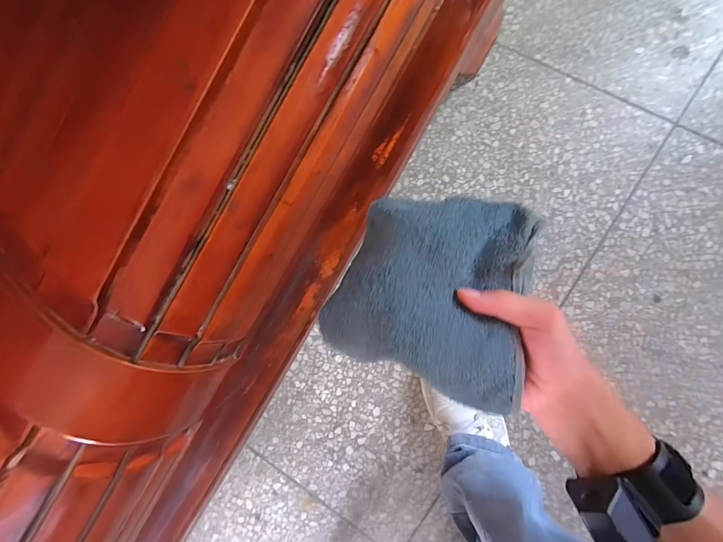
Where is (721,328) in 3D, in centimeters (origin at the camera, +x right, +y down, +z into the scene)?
(55.1, 8.9, 47.1)

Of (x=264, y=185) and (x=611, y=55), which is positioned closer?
(x=264, y=185)

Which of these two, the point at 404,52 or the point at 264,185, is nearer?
the point at 264,185

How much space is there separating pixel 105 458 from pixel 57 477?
0.096ft

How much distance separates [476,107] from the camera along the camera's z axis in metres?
0.53

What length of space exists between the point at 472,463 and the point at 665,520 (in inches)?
7.85

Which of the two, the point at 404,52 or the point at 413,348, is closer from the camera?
the point at 413,348

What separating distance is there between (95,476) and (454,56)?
518 millimetres

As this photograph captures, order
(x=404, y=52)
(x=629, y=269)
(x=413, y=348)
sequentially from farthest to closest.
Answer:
(x=629, y=269), (x=404, y=52), (x=413, y=348)

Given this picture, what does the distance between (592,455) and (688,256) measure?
45.2 cm

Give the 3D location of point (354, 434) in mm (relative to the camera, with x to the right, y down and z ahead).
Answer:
(-13, 287, 540)

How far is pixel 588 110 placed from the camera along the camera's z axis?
50.6 cm

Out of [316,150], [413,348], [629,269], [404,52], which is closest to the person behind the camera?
[413,348]

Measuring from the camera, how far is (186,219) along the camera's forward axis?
21.5cm

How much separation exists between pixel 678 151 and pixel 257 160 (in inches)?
25.40

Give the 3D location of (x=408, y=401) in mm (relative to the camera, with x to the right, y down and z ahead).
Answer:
(80, 223, 527)

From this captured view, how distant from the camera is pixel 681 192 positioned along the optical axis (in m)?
0.48

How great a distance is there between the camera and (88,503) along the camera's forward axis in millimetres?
242

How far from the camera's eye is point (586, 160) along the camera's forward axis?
0.50 metres

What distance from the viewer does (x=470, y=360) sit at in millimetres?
213

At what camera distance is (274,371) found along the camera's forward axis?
1.198 feet

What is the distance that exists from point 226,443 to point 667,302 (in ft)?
2.20

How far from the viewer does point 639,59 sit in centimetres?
49.8
